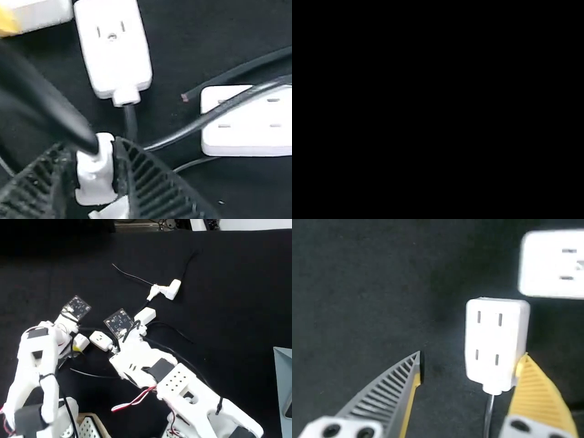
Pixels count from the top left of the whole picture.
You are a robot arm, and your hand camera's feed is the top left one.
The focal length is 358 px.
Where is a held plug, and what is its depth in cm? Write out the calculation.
Position in the image: (94, 172)
Opposite edges: (76, 170), (113, 168)
Size in the image = √((113 − 76)² + (170 − 168)²) = 37 px
Real size ≈ 1.3 cm
Depth = focal length × real size / size in the image = 358 × 1.3 / 37 = 12.6 cm
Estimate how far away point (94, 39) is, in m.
0.16
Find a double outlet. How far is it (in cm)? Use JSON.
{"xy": [264, 121], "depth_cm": 15.5}
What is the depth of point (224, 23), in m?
0.19
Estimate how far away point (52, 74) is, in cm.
18.4
